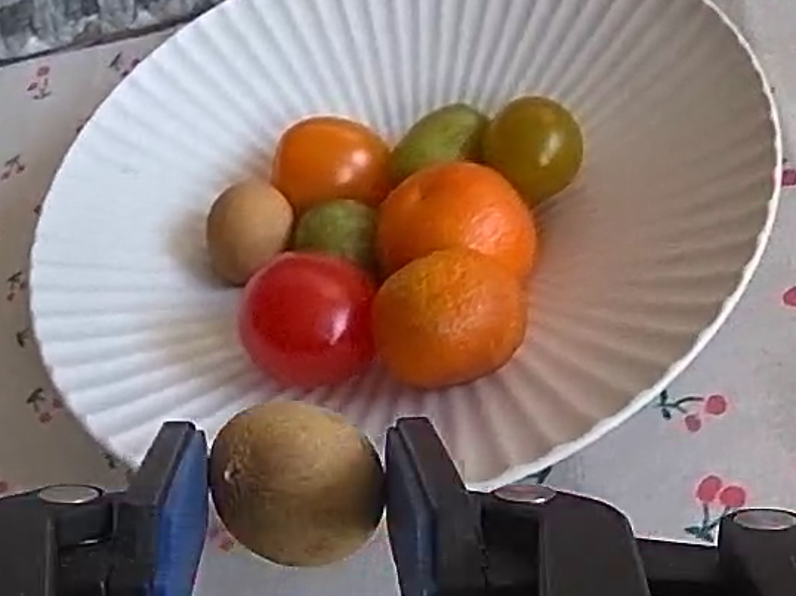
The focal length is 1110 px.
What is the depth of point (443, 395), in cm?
27.4
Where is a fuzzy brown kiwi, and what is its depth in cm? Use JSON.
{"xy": [296, 479], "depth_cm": 13.3}
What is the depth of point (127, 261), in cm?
33.2
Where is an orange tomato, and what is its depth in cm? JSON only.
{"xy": [330, 161], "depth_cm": 33.0}
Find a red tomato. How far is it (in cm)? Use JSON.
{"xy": [308, 321], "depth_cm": 27.6}
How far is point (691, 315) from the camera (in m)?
0.245
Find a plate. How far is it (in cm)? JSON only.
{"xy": [670, 77], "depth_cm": 31.0}
